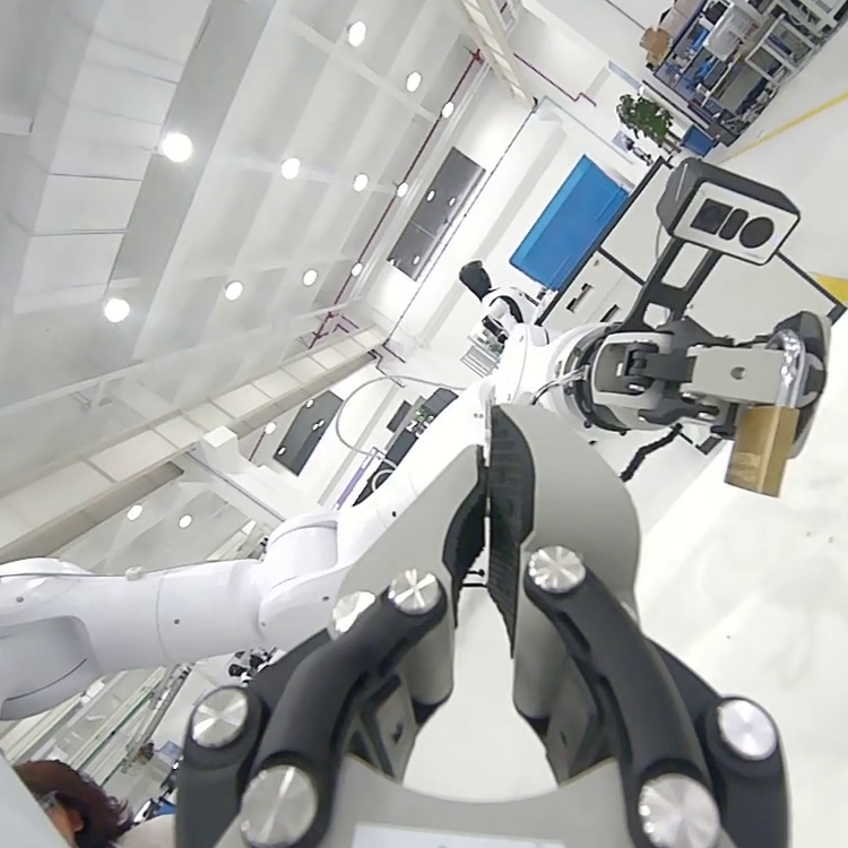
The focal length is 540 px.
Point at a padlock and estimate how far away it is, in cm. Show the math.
Position in the image: (770, 426)
Edge pixels: (752, 491), (772, 405)
Size in the image = √((772 - 752)² + (491 - 405)²) = 88 px
Real size ≈ 3.8 cm
Depth = focal length × real size / size in the image = 540 × 3.8 / 88 = 23.3 cm
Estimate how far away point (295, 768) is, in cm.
6.6
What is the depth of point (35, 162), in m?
2.819
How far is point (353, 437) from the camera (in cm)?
625.6
